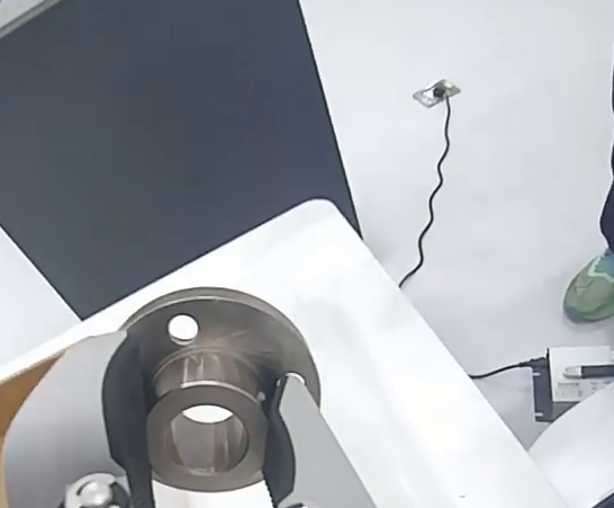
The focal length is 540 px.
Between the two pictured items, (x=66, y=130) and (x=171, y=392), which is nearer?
(x=171, y=392)

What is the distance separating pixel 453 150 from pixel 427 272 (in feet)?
1.73

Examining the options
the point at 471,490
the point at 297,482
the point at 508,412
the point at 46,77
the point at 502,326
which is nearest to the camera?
the point at 297,482

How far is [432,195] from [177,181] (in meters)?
0.85

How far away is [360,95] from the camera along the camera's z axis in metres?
2.35

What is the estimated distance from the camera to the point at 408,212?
5.761 feet

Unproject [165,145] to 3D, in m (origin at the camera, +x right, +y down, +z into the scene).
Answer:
(-0.294, -0.226, 1.175)

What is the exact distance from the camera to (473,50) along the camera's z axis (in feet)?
7.66

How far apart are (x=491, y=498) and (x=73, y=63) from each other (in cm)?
99.9

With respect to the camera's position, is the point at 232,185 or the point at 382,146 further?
the point at 382,146

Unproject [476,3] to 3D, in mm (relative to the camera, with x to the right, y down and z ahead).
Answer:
(668, -990, 2604)

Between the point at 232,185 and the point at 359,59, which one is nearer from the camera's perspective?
the point at 232,185

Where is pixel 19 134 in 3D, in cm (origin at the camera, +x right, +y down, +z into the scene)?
(-55.3, -24.1, 104.1)

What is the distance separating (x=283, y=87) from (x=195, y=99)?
186 millimetres

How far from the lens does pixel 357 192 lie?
1.91m

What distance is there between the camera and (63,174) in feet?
3.66

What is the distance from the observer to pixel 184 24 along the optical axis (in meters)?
1.07

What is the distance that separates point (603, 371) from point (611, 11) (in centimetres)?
162.1

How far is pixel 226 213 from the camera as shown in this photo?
1326 mm

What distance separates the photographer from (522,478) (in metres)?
0.37

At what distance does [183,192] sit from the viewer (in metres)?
1.25

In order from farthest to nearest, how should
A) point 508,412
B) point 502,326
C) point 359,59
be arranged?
point 359,59
point 502,326
point 508,412

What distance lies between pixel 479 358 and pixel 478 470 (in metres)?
0.97
